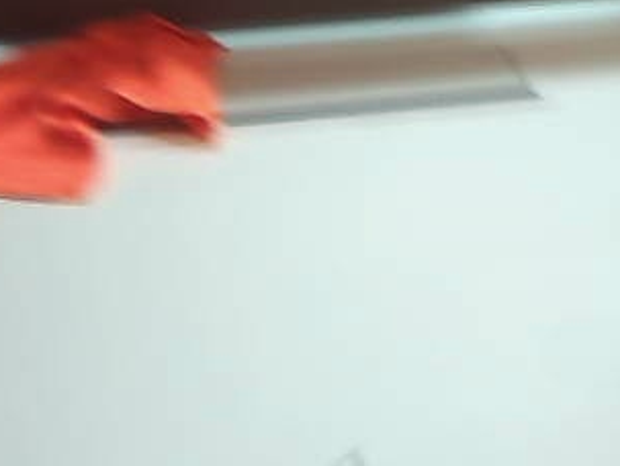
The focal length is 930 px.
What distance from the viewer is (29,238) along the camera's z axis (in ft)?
1.680

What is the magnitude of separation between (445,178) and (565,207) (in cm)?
7.4

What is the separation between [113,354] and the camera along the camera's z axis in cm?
42.5

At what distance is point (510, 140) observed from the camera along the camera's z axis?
563 mm

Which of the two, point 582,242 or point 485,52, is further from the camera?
point 485,52

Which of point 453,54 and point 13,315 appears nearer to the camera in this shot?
point 13,315

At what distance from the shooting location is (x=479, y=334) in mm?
410

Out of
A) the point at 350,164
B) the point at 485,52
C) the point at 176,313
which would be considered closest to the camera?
the point at 176,313

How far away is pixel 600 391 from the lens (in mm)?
374

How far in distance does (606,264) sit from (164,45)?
352mm

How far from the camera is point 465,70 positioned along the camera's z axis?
0.657 m

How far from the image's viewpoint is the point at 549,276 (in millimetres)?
441

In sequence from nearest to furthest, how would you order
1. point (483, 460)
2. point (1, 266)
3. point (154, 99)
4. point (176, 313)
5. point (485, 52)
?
point (483, 460) < point (176, 313) < point (1, 266) < point (154, 99) < point (485, 52)

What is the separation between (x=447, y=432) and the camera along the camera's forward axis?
14.32 inches

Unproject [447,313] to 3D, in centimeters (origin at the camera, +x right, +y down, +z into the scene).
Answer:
(6.2, 3.7, 42.5)

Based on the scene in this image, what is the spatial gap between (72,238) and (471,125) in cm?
24.6

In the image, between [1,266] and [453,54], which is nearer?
[1,266]

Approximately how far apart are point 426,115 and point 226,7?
0.189 meters

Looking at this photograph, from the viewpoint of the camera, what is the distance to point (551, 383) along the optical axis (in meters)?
0.380

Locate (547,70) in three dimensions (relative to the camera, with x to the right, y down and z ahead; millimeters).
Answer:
(170, -117, 648)

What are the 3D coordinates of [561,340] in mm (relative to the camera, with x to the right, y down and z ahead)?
(110, 48, 402)

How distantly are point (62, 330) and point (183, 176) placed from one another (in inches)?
5.48

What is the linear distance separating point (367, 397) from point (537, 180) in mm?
196
